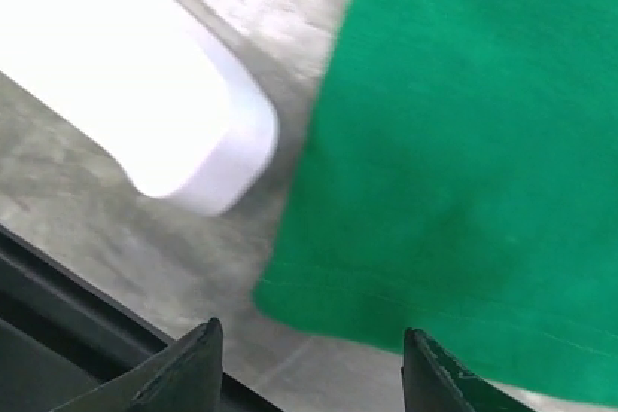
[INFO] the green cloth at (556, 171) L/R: right
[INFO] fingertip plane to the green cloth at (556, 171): 28 mm
